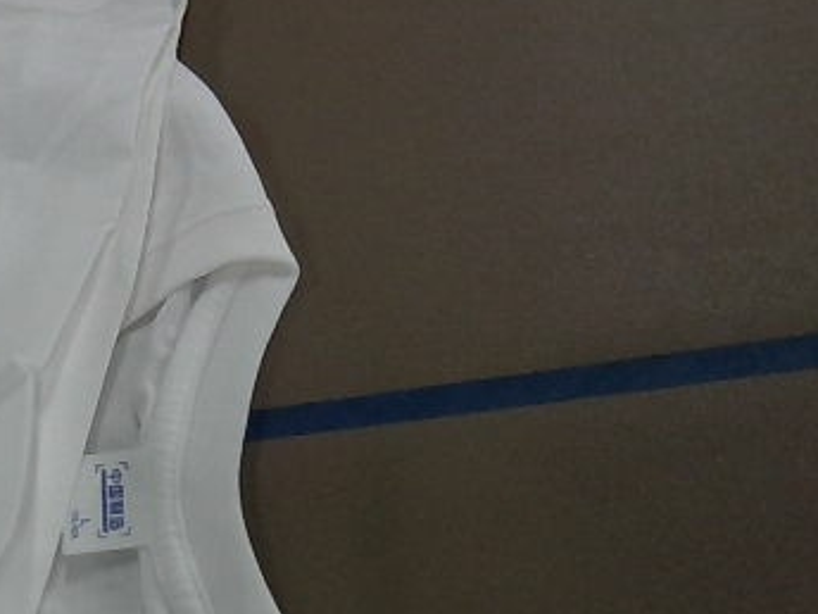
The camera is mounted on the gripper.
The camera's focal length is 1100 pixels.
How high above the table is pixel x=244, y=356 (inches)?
roughly 0.0 in

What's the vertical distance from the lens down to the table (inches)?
roughly 10.8 in

